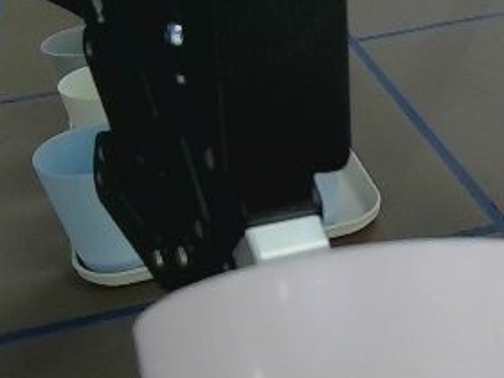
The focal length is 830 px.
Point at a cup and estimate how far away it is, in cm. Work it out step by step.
Location: (62, 161)
Edge pixels: (65, 131), (101, 272)
Size in pixels = sqrt((101 - 65)^2 + (272 - 131)^2) = 146 px
True size ≈ 9.8 cm
Depth = focal length * true size / size in pixels = 830 * 9.8 / 146 = 55.7 cm
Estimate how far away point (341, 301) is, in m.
0.11
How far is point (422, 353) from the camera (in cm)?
11.3
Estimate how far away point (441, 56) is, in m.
0.85
